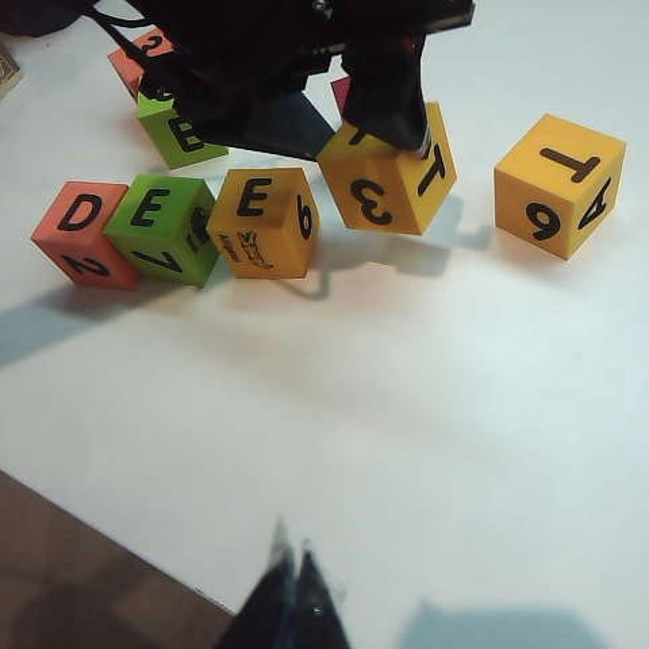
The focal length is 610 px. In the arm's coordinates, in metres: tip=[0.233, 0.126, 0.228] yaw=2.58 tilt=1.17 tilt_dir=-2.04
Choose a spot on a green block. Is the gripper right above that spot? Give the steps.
Green block: at (157, 226)
Spot straight below the gripper: below the picture
Gap right in the picture ≈ -0.150 m
Gap up in the picture ≈ 0.238 m
Picture right, in the arm's axes = (cos(yaw), sin(yaw)) = (cos(2.58), sin(2.58)) = (-0.846, 0.533)
Picture up, in the arm's axes = (-sin(yaw), cos(yaw)) = (-0.533, -0.846)
Move = gap right × picture right + gap up × picture up = -0.150 × (-0.846, 0.533) + 0.238 × (-0.533, -0.846) = (0.000, -0.281) m
New position = tip + move = (0.233, 0.126) + (0.000, -0.281) = (0.233, -0.155) m
Length of the move = √(0.000² + (-0.281)²) = 0.281 m
Lined up (within 0.02 m)? 0.281 ≥ 0.02, so no
